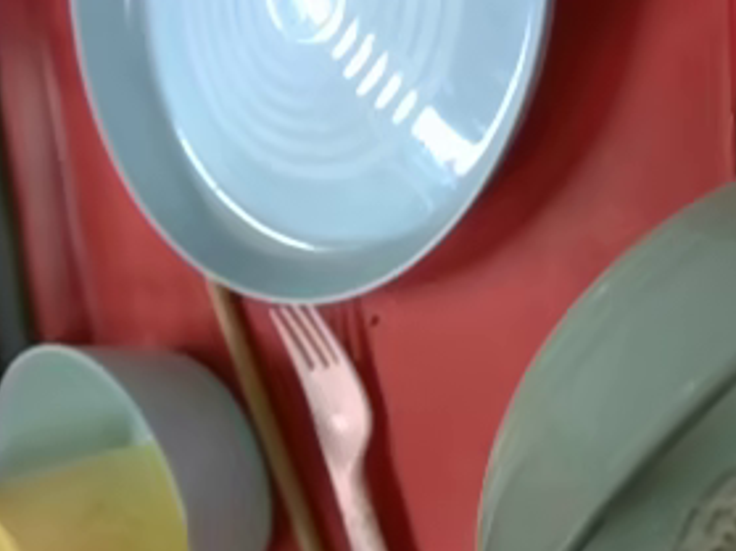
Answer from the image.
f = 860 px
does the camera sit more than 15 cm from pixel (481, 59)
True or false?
True
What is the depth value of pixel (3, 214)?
It's about 15.5 in away.
